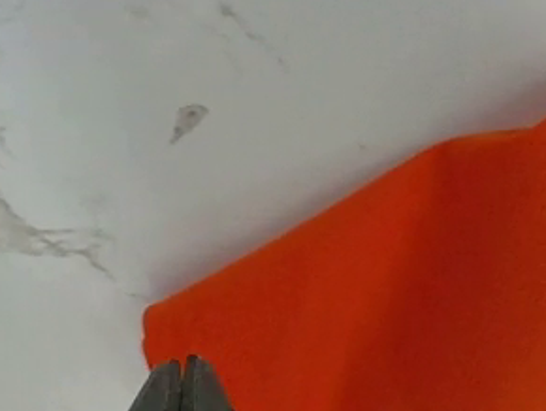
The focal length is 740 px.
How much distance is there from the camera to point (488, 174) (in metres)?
0.169

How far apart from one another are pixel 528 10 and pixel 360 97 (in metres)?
0.038

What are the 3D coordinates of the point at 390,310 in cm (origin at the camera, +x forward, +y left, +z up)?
(17.7, -2.7, -2.5)

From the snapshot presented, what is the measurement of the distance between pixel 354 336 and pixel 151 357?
54 millimetres

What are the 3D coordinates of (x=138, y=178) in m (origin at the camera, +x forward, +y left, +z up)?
(0.188, 0.035, 0.007)

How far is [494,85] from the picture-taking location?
0.171m

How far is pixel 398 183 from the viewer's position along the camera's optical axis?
0.175m

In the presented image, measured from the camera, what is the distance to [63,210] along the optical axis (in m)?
0.193

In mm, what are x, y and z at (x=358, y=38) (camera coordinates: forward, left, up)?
(174, -19, 37)

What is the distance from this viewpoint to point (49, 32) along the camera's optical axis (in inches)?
7.27

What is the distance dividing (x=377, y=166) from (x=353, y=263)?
0.023 metres

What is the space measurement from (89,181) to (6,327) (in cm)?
5.1

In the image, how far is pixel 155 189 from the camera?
18.8 centimetres

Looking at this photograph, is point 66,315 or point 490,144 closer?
point 490,144

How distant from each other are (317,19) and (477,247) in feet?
0.206

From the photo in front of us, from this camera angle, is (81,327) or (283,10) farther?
(81,327)

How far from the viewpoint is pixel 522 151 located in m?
0.167

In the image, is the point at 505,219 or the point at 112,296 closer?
the point at 505,219

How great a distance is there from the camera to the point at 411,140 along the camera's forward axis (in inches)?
6.94

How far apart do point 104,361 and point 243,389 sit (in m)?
0.042

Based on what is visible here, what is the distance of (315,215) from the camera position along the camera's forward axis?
183mm
